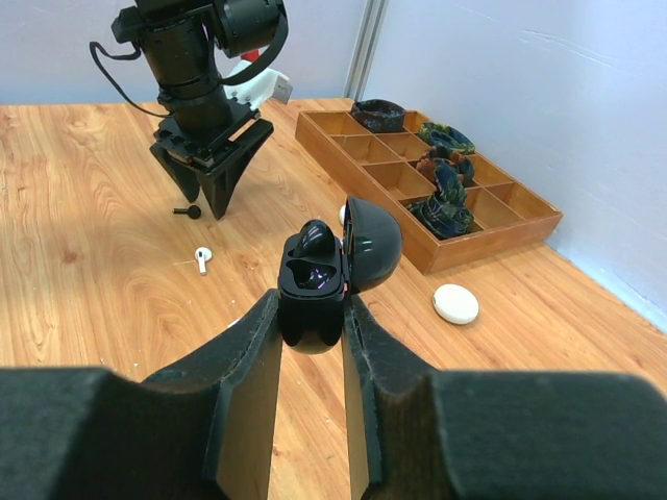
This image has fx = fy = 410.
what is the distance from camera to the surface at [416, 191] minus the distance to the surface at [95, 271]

20.5cm

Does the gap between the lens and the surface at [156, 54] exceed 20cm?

yes

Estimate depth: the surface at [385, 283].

45.8cm

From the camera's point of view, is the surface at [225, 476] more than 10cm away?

no

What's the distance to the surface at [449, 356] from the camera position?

39.8cm

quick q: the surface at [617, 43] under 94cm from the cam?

yes

